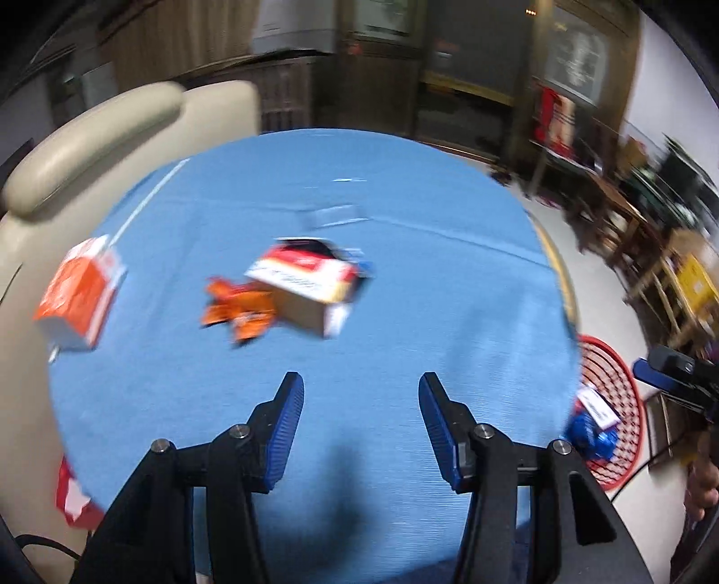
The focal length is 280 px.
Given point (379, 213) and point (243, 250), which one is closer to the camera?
point (243, 250)

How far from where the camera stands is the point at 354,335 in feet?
0.82

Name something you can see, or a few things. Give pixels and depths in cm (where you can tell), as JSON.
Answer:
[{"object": "beige padded chair", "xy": [90, 148]}, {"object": "round blue table", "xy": [427, 315], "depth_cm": 27.0}, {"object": "crumpled orange wrapper", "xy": [238, 310], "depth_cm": 24.1}, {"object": "orange-and-white box", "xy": [81, 292]}]

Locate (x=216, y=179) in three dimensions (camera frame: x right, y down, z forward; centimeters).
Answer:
(-27.6, -25.3, 44.4)

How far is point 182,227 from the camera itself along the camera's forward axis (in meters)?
0.35

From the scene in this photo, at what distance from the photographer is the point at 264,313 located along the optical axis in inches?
9.71

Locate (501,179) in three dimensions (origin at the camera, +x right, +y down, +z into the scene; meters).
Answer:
(1.176, -1.069, 1.874)

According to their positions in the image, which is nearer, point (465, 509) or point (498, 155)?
point (465, 509)

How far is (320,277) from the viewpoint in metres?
0.23

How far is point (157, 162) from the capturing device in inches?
18.93

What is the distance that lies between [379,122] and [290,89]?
0.76 meters

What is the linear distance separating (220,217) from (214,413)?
293 mm

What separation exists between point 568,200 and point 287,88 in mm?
2578

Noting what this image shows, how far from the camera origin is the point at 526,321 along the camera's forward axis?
10.68 inches

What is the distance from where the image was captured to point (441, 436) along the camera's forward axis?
0.265ft

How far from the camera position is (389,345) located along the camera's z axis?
0.25m

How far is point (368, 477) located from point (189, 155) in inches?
32.80

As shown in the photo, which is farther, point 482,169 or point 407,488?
point 482,169
